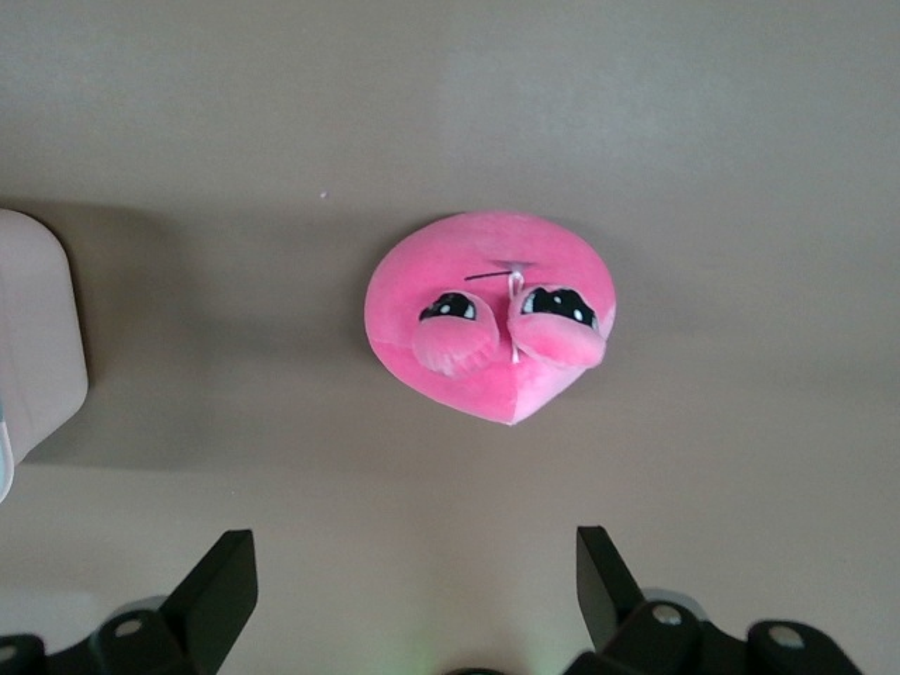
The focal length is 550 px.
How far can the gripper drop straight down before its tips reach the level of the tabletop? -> 33.3 centimeters.
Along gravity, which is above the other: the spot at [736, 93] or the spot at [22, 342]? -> The spot at [22, 342].
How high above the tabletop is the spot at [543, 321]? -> 17.5 centimeters.
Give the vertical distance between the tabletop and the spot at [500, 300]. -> 14.1 centimeters.
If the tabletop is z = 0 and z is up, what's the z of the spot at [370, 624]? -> 0.0 centimeters.
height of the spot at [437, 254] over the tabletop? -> 10.0 centimeters.
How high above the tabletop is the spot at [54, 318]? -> 4.7 centimeters.
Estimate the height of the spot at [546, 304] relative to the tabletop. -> 16.2 centimeters.
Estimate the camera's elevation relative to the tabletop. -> 46.9 centimeters.
